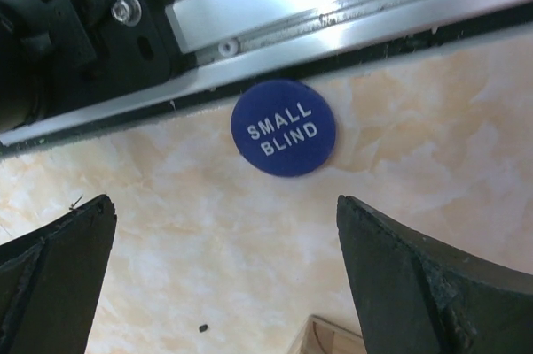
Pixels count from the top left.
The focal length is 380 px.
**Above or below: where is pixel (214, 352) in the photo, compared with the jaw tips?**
below

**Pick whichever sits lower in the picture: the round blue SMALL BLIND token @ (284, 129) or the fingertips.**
the fingertips

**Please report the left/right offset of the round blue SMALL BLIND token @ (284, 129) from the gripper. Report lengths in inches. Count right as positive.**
1.1

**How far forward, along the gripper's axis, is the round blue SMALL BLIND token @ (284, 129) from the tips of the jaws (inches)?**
1.5

